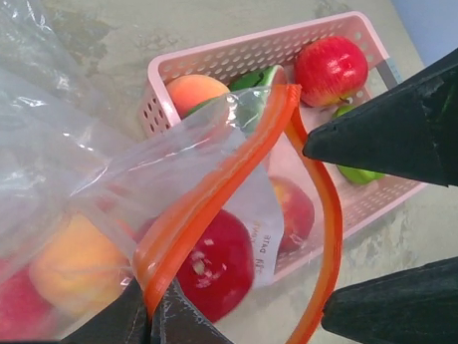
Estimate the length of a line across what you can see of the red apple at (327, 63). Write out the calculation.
Physical span ≈ 7.1 cm
Opposite edges: (319, 40), (342, 101)
Apparent span = √((342 - 319)² + (101 - 40)²) = 65 px
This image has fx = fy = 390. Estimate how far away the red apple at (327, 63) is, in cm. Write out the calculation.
Distance = focal length × physical span / apparent span = 390 × 7.1 / 65 = 42.6 cm
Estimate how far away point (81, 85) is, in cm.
38.1
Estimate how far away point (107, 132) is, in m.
0.373
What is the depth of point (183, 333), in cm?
8.2
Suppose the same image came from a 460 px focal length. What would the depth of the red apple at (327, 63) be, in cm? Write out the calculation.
Distance = focal length × physical span / apparent span = 460 × 7.1 / 65 = 50.2 cm
